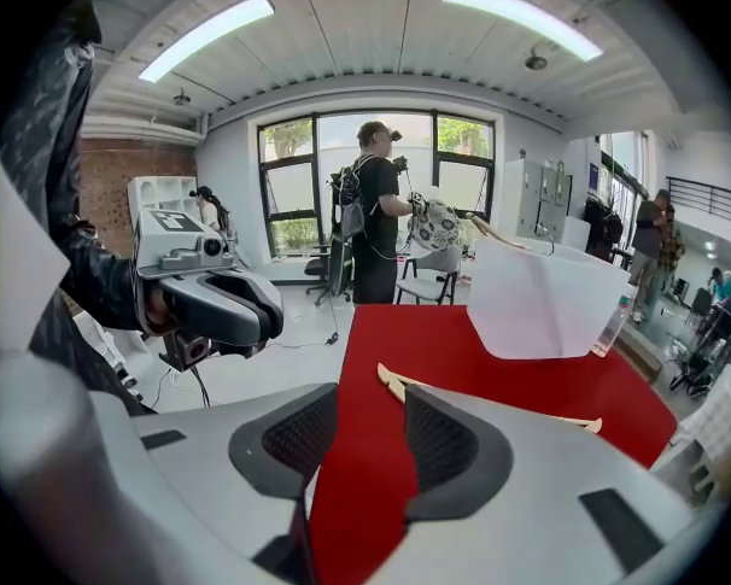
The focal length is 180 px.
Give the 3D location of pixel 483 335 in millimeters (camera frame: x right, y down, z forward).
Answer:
(290, 107, 398)

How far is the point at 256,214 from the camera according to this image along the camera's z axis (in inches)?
99.17

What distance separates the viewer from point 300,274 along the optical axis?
2845mm

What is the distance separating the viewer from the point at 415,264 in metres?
1.800

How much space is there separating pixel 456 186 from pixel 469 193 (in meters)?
0.255

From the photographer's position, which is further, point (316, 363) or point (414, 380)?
point (316, 363)

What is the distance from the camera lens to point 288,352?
1.553 m

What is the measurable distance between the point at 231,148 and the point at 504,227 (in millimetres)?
4209

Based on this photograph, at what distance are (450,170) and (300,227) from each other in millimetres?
2529

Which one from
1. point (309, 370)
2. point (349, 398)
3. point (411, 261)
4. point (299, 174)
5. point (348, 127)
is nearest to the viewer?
point (349, 398)

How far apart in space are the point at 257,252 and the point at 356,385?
3083 millimetres

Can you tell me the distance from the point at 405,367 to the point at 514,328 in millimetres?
247

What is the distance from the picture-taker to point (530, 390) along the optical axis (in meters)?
0.257

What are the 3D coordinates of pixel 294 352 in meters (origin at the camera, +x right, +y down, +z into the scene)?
(-0.642, 0.547, 1.560)

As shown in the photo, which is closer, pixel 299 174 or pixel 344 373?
pixel 344 373

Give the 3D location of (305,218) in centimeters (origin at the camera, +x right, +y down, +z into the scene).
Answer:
(-96.8, -119.3, 278.5)

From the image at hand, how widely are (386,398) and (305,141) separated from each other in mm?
3279

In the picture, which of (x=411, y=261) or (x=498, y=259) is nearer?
(x=498, y=259)

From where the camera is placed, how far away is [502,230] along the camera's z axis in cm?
216.5

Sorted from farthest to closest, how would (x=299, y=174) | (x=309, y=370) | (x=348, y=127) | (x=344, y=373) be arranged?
1. (x=299, y=174)
2. (x=348, y=127)
3. (x=309, y=370)
4. (x=344, y=373)

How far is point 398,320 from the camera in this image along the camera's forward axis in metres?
0.510

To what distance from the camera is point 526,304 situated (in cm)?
29.3

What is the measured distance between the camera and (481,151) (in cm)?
212.5
